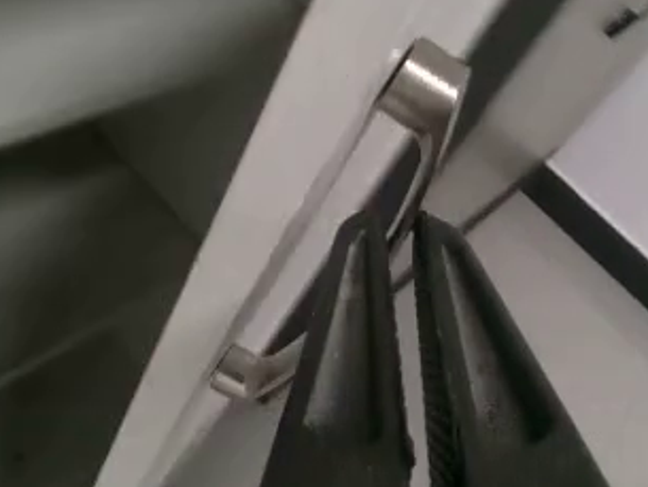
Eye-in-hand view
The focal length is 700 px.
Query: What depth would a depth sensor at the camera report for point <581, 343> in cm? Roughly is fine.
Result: 109
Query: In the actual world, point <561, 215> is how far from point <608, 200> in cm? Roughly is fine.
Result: 8
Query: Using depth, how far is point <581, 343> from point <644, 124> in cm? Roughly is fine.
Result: 35
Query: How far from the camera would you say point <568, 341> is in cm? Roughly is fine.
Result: 108
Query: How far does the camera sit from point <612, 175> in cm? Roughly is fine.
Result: 112
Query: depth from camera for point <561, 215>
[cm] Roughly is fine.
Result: 118
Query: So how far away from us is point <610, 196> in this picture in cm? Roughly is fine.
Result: 114
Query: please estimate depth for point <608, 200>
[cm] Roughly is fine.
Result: 114
